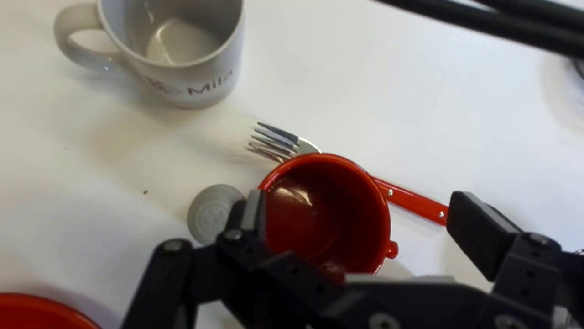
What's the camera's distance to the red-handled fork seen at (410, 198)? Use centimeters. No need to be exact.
29 cm or so.
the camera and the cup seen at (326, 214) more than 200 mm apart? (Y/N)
Y
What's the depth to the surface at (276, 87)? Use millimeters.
About 300 mm from the camera.
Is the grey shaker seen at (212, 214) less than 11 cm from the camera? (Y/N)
N
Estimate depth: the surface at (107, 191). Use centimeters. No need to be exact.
About 27 cm.
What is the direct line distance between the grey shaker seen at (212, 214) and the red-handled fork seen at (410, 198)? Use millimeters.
Looks like 173 mm.
